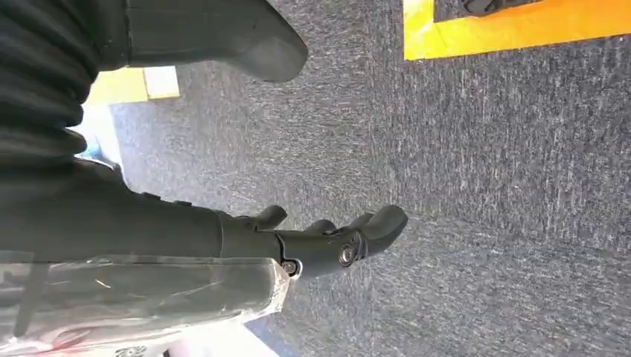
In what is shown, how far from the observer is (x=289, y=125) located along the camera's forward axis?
36.63 inches

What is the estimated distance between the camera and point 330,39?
29.39 inches

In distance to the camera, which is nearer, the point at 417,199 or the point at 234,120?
the point at 417,199

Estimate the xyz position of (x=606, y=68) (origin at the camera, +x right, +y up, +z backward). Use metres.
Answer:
(0.390, 0.151, -0.429)

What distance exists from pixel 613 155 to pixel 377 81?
41.3 centimetres

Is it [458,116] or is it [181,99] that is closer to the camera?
[458,116]

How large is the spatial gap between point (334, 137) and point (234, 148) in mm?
515

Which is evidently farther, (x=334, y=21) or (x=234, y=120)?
(x=234, y=120)

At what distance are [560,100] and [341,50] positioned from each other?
43.8 cm

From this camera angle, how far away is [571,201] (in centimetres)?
49.3

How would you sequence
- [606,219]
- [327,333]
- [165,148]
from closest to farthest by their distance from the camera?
[606,219]
[327,333]
[165,148]

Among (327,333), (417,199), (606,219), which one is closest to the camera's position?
(606,219)

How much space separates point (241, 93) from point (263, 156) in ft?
0.726

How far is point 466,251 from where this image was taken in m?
0.636

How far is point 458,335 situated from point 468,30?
62.1 cm

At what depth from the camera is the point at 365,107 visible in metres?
0.727

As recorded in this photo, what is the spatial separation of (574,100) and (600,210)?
0.166 m

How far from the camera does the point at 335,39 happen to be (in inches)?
28.94

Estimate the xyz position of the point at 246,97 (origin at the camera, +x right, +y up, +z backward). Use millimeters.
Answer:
(-227, 274, -1053)

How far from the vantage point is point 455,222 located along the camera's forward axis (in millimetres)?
638

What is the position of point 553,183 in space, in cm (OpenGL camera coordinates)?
(37.6, -0.4, -50.3)

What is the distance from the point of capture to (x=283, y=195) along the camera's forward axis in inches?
41.03

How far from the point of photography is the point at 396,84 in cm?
65.6
